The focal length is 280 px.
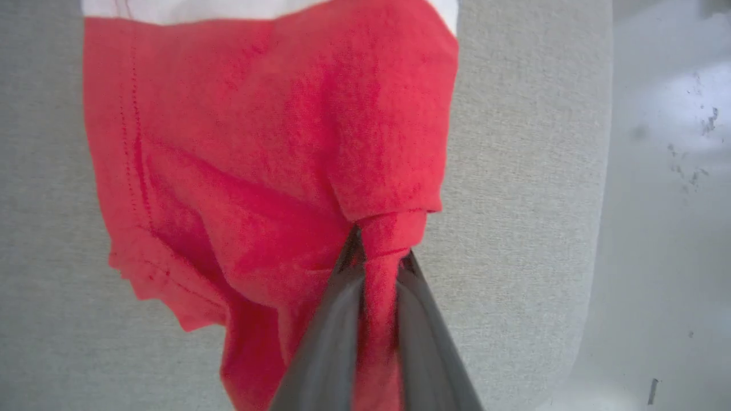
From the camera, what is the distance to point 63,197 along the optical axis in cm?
13.2

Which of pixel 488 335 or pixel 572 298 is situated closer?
pixel 488 335

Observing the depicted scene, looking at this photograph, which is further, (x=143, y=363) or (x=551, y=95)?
(x=551, y=95)

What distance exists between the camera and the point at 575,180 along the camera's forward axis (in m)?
0.215

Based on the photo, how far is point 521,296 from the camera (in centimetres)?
20.5

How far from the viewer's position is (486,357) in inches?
7.80

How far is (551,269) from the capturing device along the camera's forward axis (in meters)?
0.212

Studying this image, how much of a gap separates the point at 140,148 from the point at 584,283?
1.035 feet

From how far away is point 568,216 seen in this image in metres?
0.214

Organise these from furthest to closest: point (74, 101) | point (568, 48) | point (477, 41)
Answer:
point (568, 48), point (477, 41), point (74, 101)

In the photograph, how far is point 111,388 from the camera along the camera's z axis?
142mm

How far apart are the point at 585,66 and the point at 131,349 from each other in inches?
13.86

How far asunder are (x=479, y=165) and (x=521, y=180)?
3.7cm

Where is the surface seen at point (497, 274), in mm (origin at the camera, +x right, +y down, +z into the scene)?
(93, 50, 198)

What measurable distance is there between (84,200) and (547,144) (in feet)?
0.929

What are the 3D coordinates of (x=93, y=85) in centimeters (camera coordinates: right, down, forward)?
(-13.2, -5.7, 13.2)

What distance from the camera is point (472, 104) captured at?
185mm

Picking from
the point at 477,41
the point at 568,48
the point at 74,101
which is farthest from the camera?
the point at 568,48

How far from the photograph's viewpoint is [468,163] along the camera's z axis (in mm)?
186

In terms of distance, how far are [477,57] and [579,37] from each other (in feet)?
0.331

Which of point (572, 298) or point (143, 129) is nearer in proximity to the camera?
point (143, 129)

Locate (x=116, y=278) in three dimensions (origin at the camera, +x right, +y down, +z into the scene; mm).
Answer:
(-126, 39, 140)

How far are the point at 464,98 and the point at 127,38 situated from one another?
18.8 centimetres
